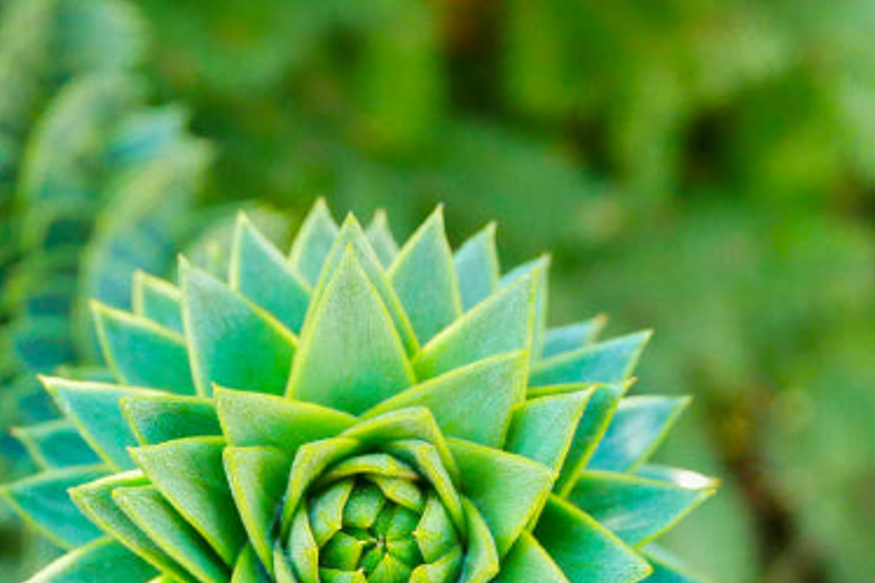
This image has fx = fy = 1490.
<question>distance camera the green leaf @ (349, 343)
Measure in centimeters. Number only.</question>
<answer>17.7</answer>
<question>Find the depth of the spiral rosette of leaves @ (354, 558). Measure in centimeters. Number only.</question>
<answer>17.8</answer>
